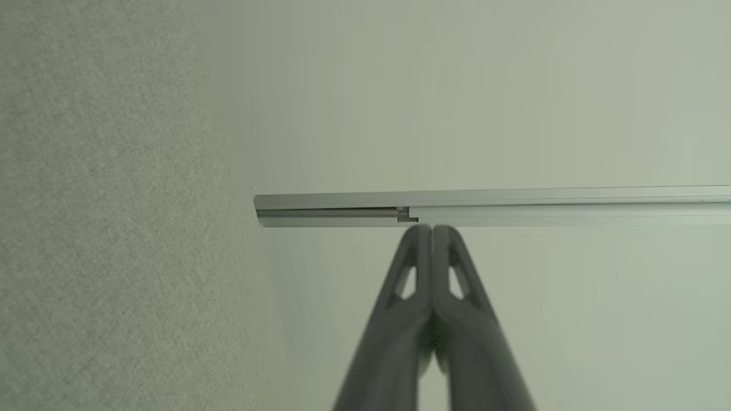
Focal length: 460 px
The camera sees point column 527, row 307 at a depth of 816 millimeters.
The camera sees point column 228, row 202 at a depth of 388 millimeters.
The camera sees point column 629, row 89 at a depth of 620 millimeters.
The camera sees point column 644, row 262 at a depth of 739 millimeters.
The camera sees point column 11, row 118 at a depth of 194 millimeters.
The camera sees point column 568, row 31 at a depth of 600 millimeters.
